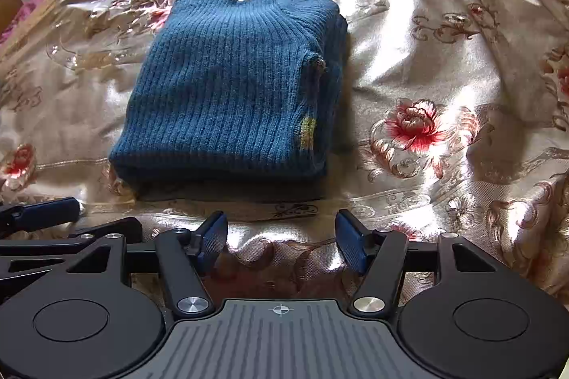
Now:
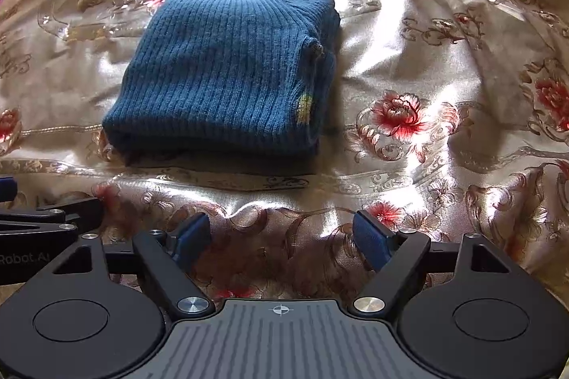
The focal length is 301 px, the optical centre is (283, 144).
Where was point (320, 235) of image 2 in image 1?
[329, 267]
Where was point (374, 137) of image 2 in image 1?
[388, 152]
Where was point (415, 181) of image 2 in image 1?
[432, 200]
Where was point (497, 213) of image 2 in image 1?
[521, 231]
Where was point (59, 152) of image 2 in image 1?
[72, 187]
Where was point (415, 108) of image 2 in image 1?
[431, 116]
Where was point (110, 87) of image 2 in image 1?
[118, 117]
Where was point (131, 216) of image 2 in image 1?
hidden
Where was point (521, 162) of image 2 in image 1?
[546, 168]
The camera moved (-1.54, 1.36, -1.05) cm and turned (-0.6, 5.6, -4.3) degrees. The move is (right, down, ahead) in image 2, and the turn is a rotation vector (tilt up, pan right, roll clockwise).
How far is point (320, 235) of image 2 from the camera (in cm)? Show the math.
Match in image 1: (329, 267)
Lens distortion: too large to triangulate
Depth ≈ 15.5 cm
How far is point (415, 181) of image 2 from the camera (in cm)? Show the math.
Match in image 1: (432, 200)
Lens distortion: too large to triangulate
Depth ≈ 18.1 cm
